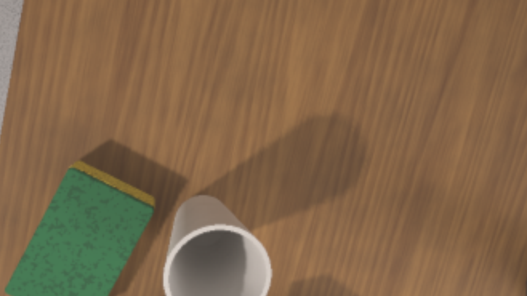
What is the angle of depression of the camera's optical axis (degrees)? 75
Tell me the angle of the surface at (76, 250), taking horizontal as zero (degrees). 0
